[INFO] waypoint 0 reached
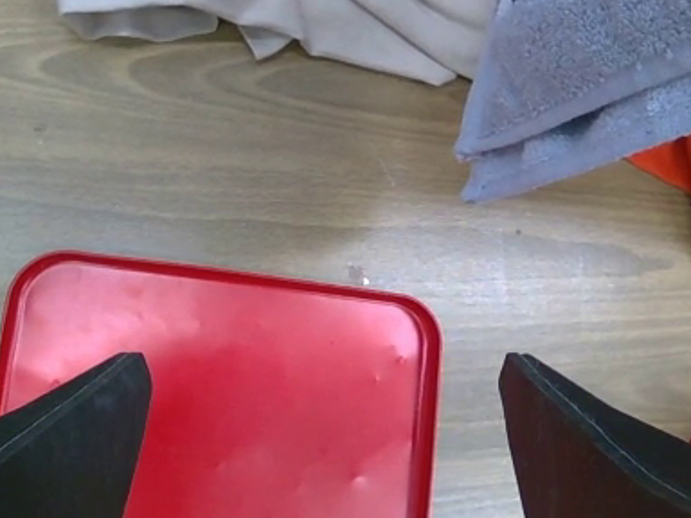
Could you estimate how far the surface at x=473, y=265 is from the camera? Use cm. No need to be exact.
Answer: 35 centimeters
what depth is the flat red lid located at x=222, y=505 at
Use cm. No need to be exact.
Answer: 30 centimeters
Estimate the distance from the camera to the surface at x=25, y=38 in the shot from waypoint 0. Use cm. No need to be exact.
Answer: 30 centimeters
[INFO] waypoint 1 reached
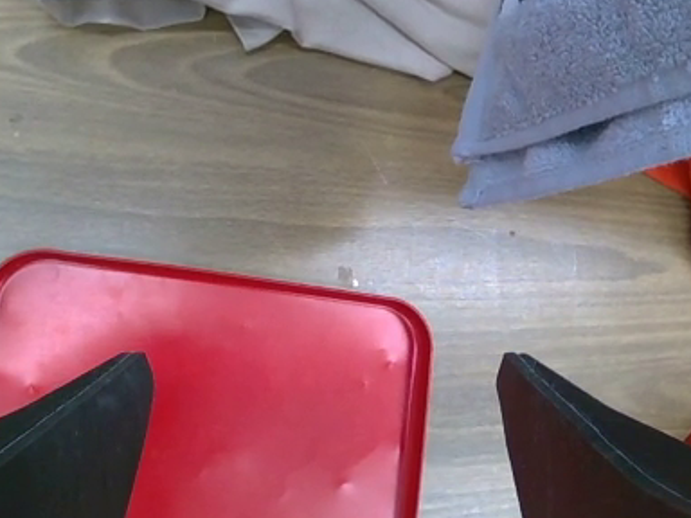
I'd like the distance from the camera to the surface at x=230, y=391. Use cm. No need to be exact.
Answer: 30 centimeters
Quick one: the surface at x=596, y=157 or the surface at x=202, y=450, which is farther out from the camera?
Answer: the surface at x=202, y=450
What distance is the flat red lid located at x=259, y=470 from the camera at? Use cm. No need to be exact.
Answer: 30 centimeters
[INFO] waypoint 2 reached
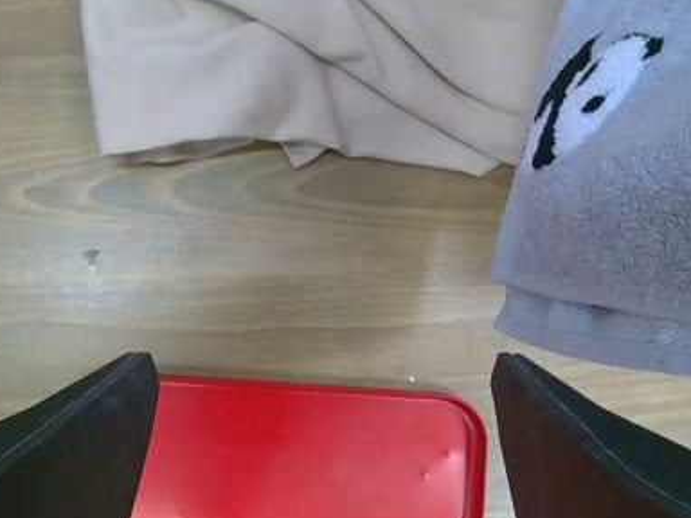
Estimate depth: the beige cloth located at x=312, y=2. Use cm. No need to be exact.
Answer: 31 centimeters
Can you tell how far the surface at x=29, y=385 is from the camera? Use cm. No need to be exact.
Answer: 31 centimeters
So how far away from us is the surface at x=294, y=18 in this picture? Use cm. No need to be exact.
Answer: 30 centimeters
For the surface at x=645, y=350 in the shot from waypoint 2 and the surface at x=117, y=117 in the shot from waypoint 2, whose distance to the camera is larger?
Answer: the surface at x=117, y=117 in the shot from waypoint 2
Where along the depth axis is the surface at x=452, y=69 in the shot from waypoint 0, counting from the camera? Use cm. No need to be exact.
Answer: 34 centimeters
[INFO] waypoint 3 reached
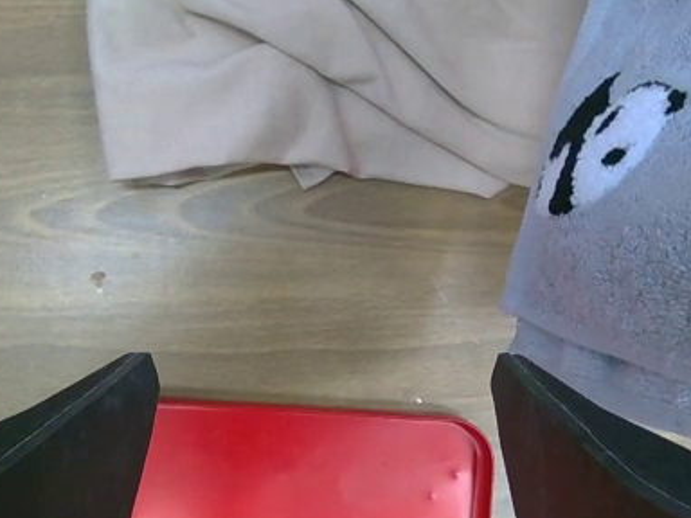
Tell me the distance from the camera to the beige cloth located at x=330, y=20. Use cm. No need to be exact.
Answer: 30 centimeters
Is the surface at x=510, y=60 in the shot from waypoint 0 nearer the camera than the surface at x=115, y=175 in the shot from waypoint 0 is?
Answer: yes
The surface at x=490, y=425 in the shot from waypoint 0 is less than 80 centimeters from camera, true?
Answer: yes
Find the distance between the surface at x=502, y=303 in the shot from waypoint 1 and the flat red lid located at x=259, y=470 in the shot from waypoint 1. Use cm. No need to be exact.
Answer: 14 centimeters
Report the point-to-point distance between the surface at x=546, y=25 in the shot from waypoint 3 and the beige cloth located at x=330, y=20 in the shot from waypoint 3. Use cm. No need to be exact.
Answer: 10 centimeters
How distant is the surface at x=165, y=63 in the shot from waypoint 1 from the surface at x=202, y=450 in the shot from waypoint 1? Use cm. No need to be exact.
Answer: 16 centimeters
